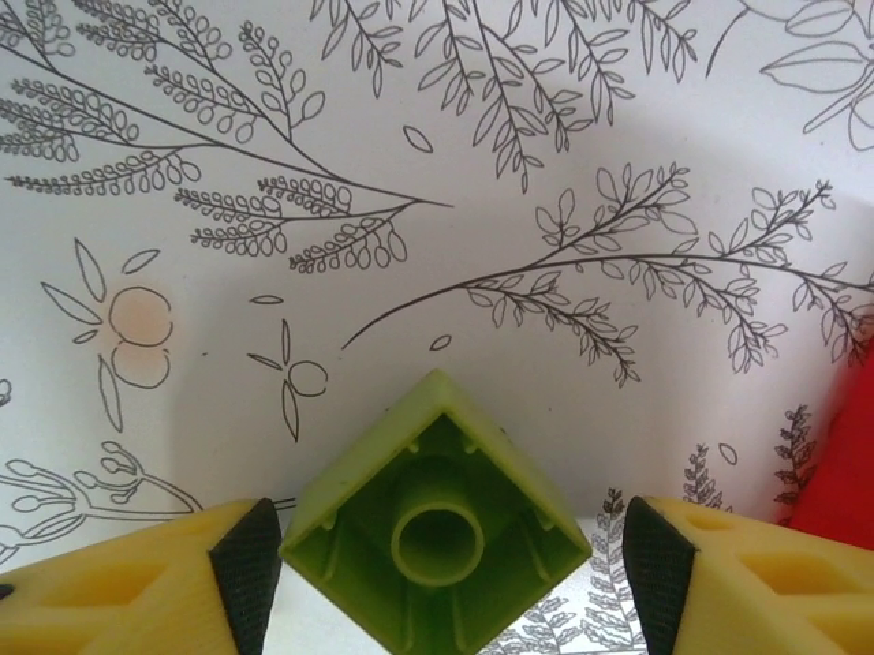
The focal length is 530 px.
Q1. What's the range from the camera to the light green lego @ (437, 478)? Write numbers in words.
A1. three inches

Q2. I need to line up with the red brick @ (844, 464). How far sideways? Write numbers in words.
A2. right: three inches

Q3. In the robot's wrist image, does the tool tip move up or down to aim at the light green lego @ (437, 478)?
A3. up

